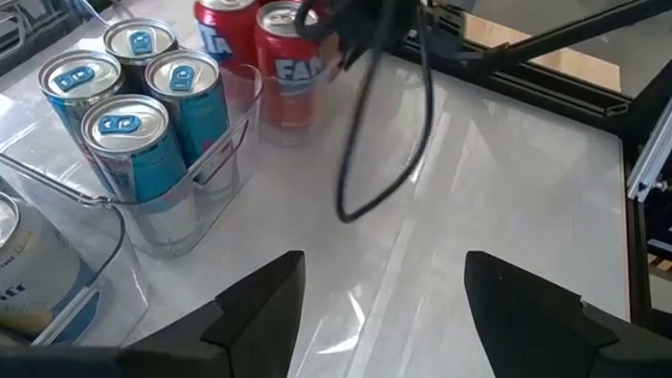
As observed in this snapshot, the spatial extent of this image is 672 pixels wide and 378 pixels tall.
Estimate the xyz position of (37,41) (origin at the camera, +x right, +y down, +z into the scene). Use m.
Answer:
(-0.359, -0.178, 0.492)

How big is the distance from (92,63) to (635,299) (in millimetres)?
542

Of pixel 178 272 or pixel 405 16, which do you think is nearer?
pixel 405 16

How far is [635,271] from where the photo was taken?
0.426 m

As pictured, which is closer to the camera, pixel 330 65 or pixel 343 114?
pixel 330 65

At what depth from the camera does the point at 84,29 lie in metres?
0.524

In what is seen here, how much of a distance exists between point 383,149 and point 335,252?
0.147m

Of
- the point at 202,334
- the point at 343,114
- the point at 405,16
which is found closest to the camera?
the point at 202,334

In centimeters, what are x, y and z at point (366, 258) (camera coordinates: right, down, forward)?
(3.0, 6.7, 37.3)

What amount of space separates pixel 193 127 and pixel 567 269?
40.3 centimetres

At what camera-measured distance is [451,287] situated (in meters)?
0.363

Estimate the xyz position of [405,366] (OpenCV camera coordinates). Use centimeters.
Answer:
(5.8, 14.8, 31.7)

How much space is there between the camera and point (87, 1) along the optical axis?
1.764 feet

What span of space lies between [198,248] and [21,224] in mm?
145

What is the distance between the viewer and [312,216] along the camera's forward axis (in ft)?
1.296

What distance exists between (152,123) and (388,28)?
0.181m

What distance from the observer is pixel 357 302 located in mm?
346

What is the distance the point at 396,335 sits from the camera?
1.088 ft

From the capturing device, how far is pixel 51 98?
0.797 ft

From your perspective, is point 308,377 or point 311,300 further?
point 311,300

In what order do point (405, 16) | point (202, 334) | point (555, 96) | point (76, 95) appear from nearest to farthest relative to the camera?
point (202, 334) < point (76, 95) < point (405, 16) < point (555, 96)

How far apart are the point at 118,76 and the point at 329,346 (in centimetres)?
25.0

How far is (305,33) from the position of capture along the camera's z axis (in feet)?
1.065
